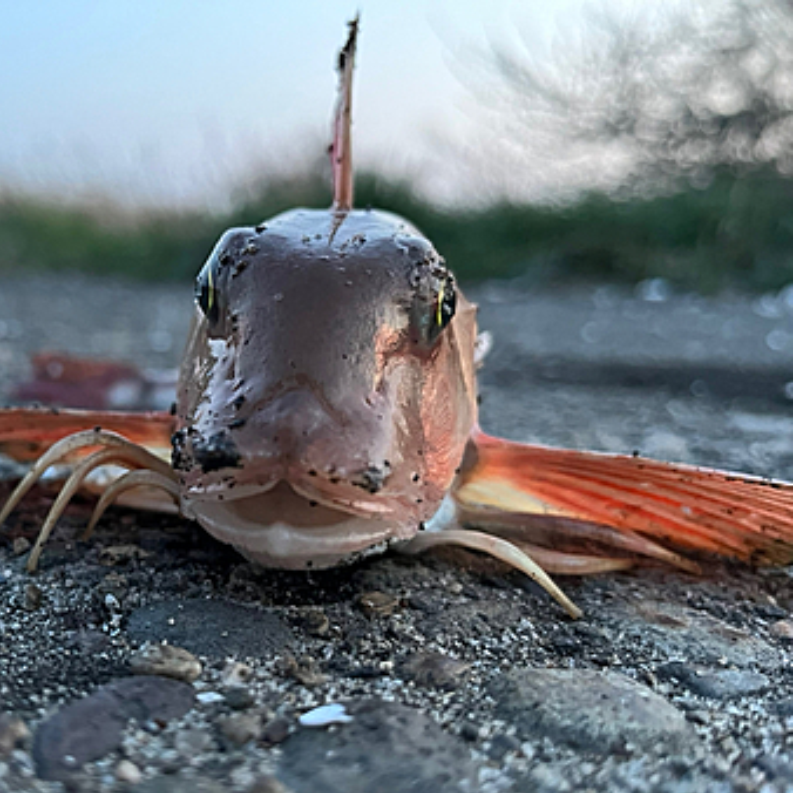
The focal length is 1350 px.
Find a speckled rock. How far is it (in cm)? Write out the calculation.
Location: (590, 709)
Edge pixels: (493, 690), (690, 728)
Span in pixels = √((690 − 493)² + (728 − 690)²) = 201 px
Physical span ≈ 3.0 cm
Distance = focal length × physical span / span in pixels = 1350 × 3.0 / 201 = 20.1 cm
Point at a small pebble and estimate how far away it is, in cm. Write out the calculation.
Location: (165, 662)
Edge pixels: (130, 658), (200, 667)
Span in pixels = √((200 − 130)² + (667 − 658)²) = 71 px
Physical span ≈ 1.1 cm
Distance = focal length × physical span / span in pixels = 1350 × 1.1 / 71 = 20.9 cm
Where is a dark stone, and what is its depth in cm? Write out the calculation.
Location: (383, 773)
Edge pixels: (282, 756), (475, 787)
Span in pixels = √((475 − 282)² + (787 − 756)²) = 195 px
Physical span ≈ 2.7 cm
Distance = focal length × physical span / span in pixels = 1350 × 2.7 / 195 = 18.7 cm
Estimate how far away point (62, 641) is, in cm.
21.9
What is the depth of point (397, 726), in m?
0.195
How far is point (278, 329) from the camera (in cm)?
21.4
